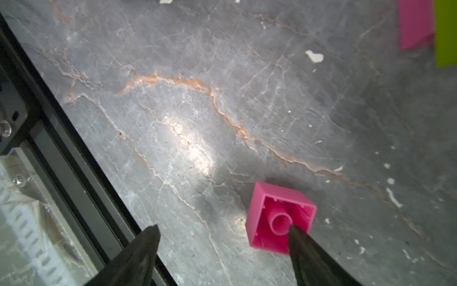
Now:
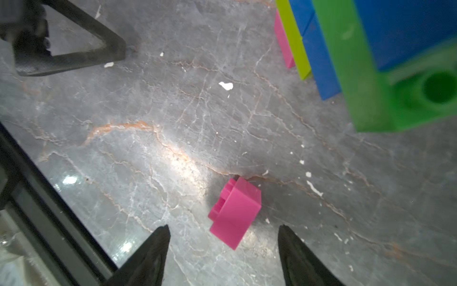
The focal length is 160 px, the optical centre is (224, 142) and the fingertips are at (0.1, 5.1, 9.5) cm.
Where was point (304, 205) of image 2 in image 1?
[375, 213]
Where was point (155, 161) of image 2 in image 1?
[206, 129]
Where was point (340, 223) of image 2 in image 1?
[413, 240]
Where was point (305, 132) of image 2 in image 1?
[401, 133]
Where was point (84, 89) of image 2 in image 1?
[129, 26]
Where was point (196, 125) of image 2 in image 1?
[265, 98]
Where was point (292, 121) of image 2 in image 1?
[389, 117]
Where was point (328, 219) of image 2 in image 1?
[400, 234]
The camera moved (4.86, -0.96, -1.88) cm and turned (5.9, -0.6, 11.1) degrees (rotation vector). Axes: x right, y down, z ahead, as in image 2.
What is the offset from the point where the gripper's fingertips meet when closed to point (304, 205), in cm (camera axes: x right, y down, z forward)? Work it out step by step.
In image 1: (375, 213)
Lens distortion: small
Corrected for the turn = (375, 213) rotated by (-5.9, 0.6, -11.1) degrees = (398, 201)
Shift in x = 398 - 304 = 94 px
Pixels from centre = 398 - 224 = 174 px
Depth = (focal length * move right - pixels from centre * move ahead) / shift = (160 * 4.86 - 174 * (-1.88)) / 94 = (777.6 - (-327.12)) / 94 = 1104.72 / 94 = 11.8 cm
Right of the camera ≈ 5.8 cm
Down from the camera ≈ 4.3 cm
Offset = (right, down, depth) - fingertips = (5.8, 4.3, 11.8) - (0.1, 5.1, 9.5) = (5.7, -0.8, 2.3) cm
If I closed now, would that point be between the fingertips? no
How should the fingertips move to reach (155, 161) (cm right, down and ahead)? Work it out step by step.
In image 1: (206, 129)
Lens distortion: small
Corrected for the turn = (206, 129) rotated by (-5.9, 0.6, -11.1) degrees = (207, 149)
Shift in x = 207 - 155 = 52 px
Pixels from centre = 207 - 224 = -17 px
Depth = (focal length * move right - pixels from centre * move ahead) / shift = (160 * 4.86 - (-17) * (-1.88)) / 52 = (777.6 - 31.96) / 52 = 745.64 / 52 = 14.3 cm
Right of the camera = (x - centre x) * depth / focal length = (155 - 224) * 14.3 / 160 = -6.2 cm
Down from the camera = (y - centre y) * depth / focal length = (161 - 142) * 14.3 / 160 = 1.7 cm
Offset = (right, down, depth) - fingertips = (-6.2, 1.7, 14.3) - (0.1, 5.1, 9.5) = (-6.3, -3.4, 4.8) cm
If I closed now, would that point be between the fingertips? no
